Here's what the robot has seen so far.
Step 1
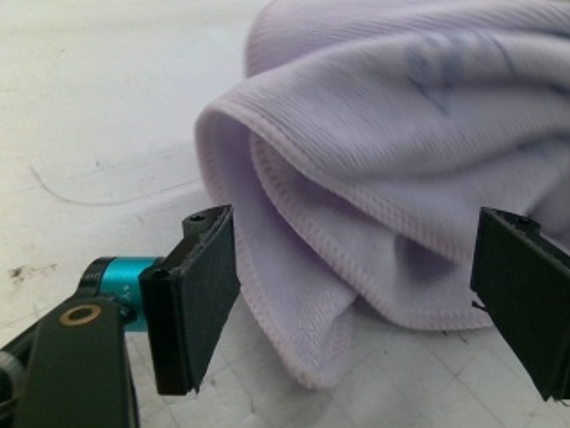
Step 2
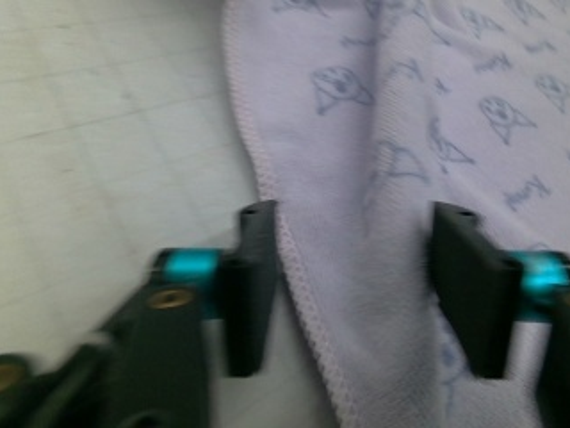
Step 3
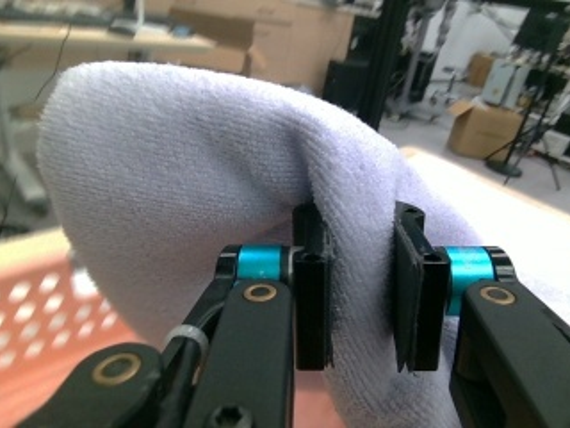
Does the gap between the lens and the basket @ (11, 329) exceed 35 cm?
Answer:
no
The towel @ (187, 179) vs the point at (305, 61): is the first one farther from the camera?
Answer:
no
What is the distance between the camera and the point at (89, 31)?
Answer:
138.0 cm
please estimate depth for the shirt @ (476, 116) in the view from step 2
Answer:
16.6 cm
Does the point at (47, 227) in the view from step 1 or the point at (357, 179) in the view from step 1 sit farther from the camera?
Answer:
the point at (47, 227) in the view from step 1
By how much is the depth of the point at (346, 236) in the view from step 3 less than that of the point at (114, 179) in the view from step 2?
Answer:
3.4 cm
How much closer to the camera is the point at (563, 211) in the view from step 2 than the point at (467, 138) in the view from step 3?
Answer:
263.7 cm
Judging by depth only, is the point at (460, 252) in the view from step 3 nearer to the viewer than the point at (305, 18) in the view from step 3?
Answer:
yes
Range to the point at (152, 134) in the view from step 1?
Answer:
19.6 cm
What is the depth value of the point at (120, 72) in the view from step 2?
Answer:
13.9 cm
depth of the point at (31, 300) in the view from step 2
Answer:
9.5 cm
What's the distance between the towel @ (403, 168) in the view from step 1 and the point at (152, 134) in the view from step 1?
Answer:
13.7 cm
